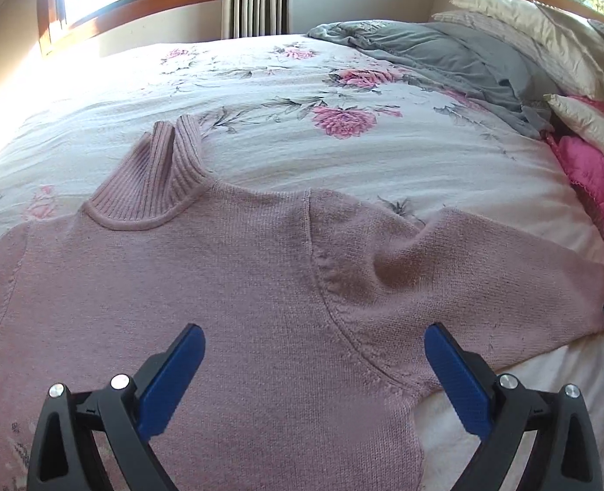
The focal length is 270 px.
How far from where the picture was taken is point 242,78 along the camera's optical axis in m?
0.44

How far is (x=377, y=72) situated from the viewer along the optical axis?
448 millimetres

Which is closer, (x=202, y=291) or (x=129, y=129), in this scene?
(x=202, y=291)

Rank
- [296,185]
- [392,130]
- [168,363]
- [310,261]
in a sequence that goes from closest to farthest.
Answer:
[168,363] → [310,261] → [296,185] → [392,130]

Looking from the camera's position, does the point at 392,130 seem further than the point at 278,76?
No

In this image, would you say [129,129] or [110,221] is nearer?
[110,221]

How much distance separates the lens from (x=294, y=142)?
0.27m

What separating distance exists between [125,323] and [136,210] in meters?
0.12

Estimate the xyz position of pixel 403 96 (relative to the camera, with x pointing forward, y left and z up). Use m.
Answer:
(0.356, -0.159, 0.240)

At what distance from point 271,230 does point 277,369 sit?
4.19 inches

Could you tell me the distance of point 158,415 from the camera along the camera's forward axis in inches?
2.46

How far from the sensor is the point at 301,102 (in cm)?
33.6

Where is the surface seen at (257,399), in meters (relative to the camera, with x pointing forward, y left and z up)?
(0.149, 0.030, -0.098)

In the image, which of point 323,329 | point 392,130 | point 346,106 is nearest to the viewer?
point 323,329

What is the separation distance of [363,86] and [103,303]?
1.556 ft

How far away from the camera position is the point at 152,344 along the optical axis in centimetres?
16.5

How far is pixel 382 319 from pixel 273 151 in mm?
195

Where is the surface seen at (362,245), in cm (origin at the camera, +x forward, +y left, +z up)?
(19.7, -4.5, 0.0)

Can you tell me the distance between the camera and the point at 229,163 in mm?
259

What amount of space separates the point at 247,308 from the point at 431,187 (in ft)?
0.65

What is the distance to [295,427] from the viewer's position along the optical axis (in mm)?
139

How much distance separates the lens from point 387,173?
9.54 inches

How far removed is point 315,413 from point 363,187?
18.8 centimetres
